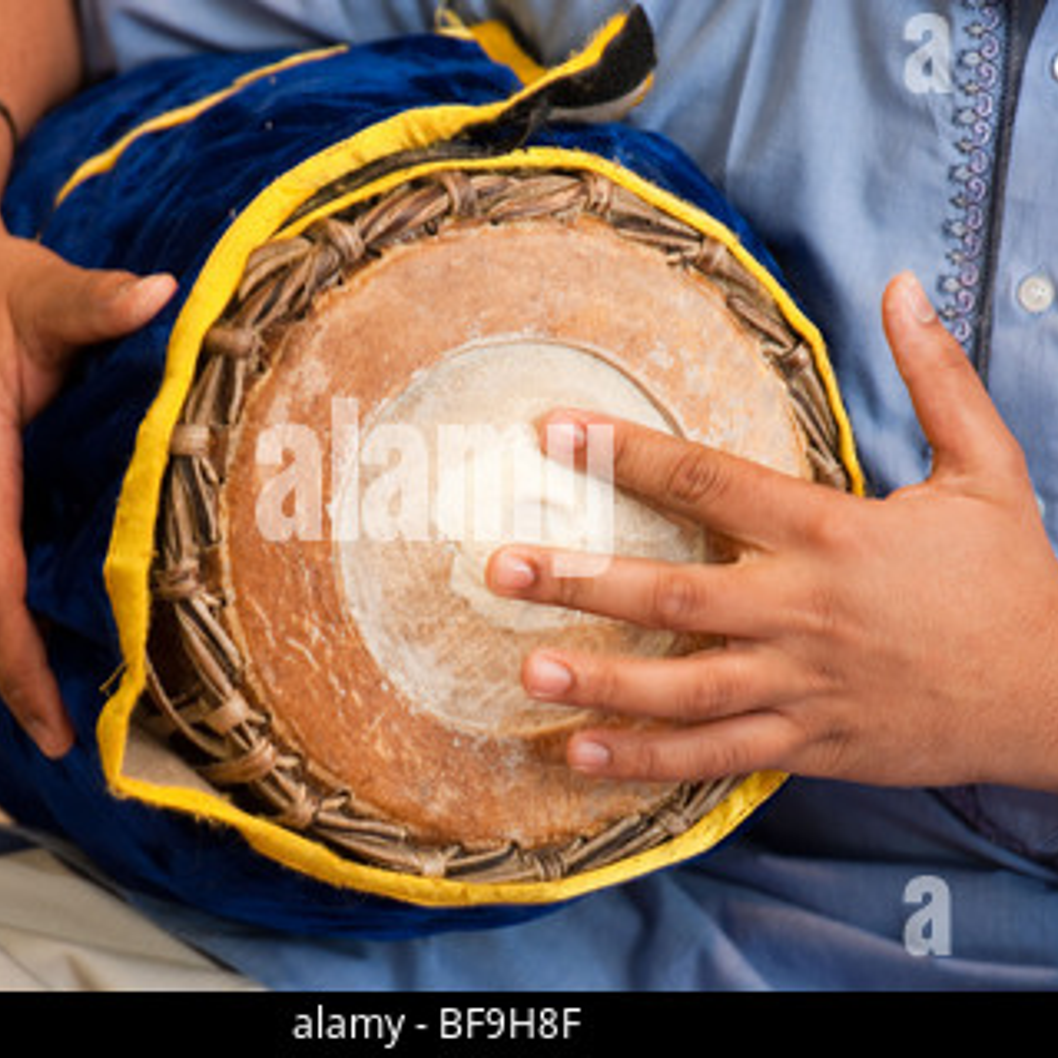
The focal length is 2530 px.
The width across the drum rim works out to 18.2 cm.
The width across the drum head works out to 17.8 cm.
